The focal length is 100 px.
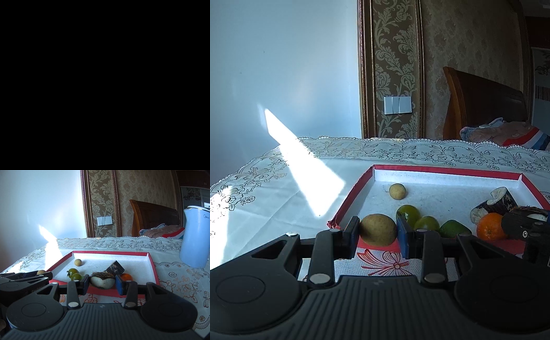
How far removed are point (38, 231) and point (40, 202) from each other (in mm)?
286

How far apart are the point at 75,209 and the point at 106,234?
42.9 cm

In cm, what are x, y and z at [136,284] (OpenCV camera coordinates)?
(3.2, 3.0, 8.4)

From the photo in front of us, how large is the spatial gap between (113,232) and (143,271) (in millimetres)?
859

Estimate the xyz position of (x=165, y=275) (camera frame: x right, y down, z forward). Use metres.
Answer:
(0.195, 0.069, 0.251)

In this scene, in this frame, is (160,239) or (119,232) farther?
(119,232)

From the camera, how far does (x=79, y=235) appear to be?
962 millimetres

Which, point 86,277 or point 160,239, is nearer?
point 86,277

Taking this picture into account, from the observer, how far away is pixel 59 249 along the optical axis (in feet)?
1.829

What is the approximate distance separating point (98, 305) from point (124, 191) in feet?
4.341

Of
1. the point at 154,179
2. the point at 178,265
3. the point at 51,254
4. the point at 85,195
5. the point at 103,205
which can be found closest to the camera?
the point at 178,265

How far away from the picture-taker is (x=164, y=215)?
1.458 m

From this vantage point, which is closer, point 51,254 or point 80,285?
point 80,285

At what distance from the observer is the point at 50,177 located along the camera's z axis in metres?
0.649

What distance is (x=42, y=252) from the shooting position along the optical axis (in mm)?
548

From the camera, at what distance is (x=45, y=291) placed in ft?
0.230

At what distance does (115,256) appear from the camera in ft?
1.209

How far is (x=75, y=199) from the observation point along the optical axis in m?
0.827

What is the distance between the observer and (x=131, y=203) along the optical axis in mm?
1133

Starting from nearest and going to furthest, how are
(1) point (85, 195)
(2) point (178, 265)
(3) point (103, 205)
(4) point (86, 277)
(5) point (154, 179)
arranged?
(4) point (86, 277) → (2) point (178, 265) → (1) point (85, 195) → (3) point (103, 205) → (5) point (154, 179)

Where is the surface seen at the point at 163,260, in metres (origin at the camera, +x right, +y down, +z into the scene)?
(0.243, 0.031, 0.326)

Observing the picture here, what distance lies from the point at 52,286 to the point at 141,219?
128.5 cm

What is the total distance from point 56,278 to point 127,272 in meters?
0.230
